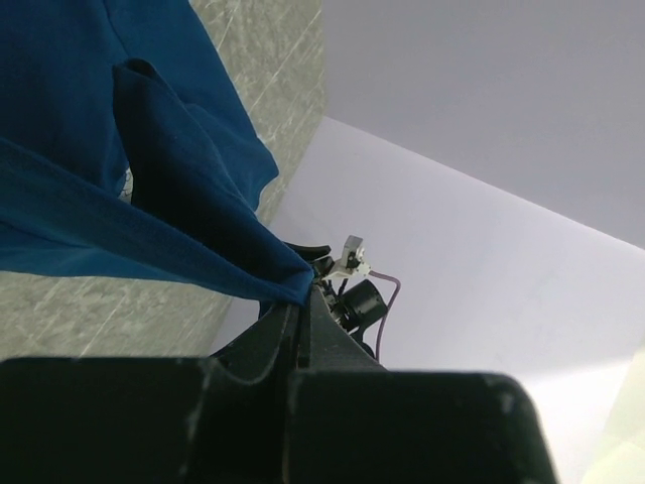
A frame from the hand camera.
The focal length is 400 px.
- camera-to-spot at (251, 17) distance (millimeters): 422
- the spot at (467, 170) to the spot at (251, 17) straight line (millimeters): 648
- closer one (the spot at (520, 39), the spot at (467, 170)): spot at (520, 39)
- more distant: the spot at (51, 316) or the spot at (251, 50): spot at (251, 50)
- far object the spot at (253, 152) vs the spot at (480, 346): spot at (480, 346)
